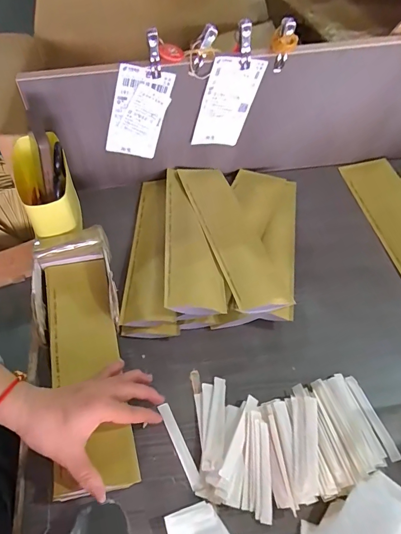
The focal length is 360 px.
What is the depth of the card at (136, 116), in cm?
51.5
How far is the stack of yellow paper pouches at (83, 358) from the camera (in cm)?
43.3
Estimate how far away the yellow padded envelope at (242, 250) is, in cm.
53.1
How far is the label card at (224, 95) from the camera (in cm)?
51.4
